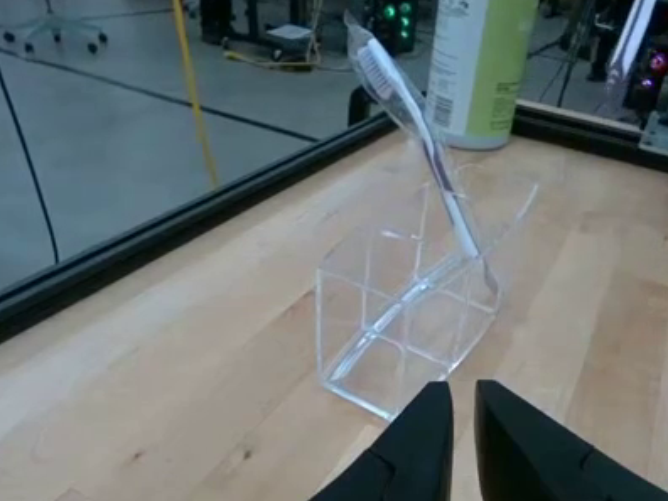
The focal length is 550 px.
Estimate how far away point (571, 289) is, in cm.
42.1
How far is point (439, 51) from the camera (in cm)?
61.2
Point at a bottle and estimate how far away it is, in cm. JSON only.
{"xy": [481, 21], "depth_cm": 56.9}
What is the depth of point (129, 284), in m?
0.36
